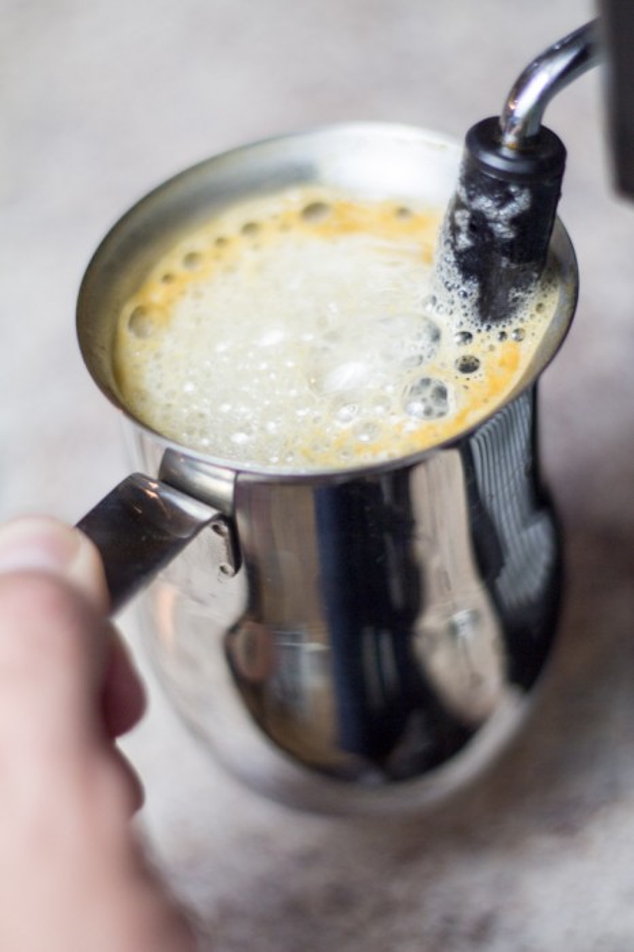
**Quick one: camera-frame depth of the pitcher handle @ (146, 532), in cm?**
I'd say 27.1 centimeters.

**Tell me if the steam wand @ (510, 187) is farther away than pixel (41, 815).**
yes

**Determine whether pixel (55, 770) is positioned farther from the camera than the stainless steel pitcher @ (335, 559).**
no

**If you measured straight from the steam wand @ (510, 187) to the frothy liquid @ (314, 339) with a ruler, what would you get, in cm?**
Around 5.2 centimeters, point to point.

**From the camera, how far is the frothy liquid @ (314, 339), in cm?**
30.7 centimeters.

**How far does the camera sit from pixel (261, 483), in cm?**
26.8 centimeters.

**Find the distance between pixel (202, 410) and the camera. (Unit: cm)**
I'd say 29.8 centimeters.

